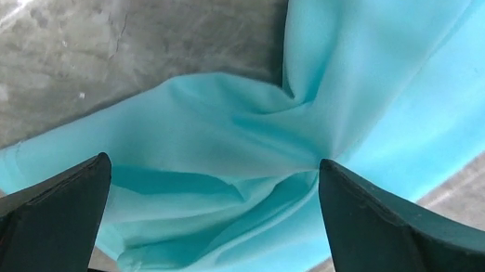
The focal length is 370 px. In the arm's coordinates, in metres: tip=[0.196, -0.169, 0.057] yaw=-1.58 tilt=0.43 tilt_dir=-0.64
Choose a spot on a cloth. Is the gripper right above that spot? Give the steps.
Cloth: pixel (405, 41)
Spot straight below the gripper: (197, 124)
Offset right in the image ≈ 0.112 m
Offset up in the image ≈ 0.032 m
Image right, in the arm's axes = (cos(yaw), sin(yaw)) = (cos(-1.58), sin(-1.58)) = (-0.009, -1.000)
Image up, in the arm's axes = (-sin(yaw), cos(yaw)) = (1.000, -0.009)
Move = offset right × image right + offset up × image up = 0.112 × (-0.009, -1.000) + 0.032 × (1.000, -0.009) = (0.031, -0.112) m
New position = tip + move = (0.196, -0.169) + (0.031, -0.112) = (0.227, -0.281) m
Length of the move = √(0.031² + (-0.112)²) = 0.116 m
Lined up (within 0.02 m)? 0.116 ≥ 0.02, so no
